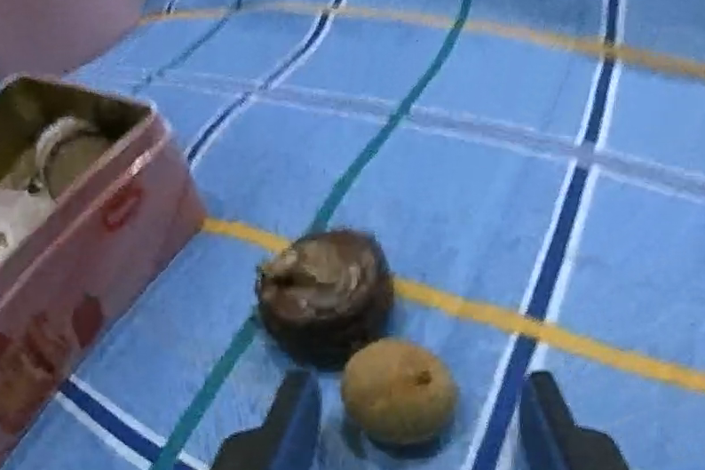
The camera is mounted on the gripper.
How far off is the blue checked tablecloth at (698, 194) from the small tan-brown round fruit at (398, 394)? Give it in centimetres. 13.0 centimetres
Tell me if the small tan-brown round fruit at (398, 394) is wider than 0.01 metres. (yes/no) yes
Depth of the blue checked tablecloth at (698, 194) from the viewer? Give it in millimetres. 174 millimetres
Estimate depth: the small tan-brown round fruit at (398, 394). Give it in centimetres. 11.8 centimetres
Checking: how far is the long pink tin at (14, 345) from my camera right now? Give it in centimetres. 12.8 centimetres
